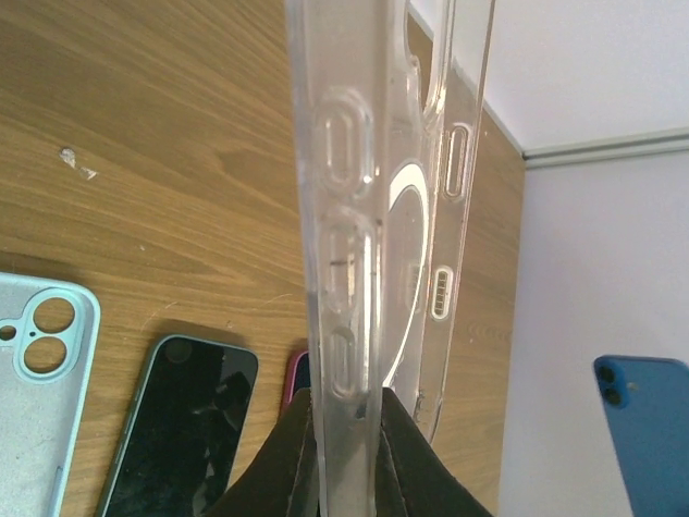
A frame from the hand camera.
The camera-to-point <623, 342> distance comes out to 62.7 cm.
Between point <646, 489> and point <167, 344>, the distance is 37.1 cm.
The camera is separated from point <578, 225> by 69.9 cm.
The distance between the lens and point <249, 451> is 27.8 cm.
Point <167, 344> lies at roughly 22.5 cm from the camera.
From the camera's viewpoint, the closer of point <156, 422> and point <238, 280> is point <156, 422>.
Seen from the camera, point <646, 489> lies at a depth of 32.9 cm.
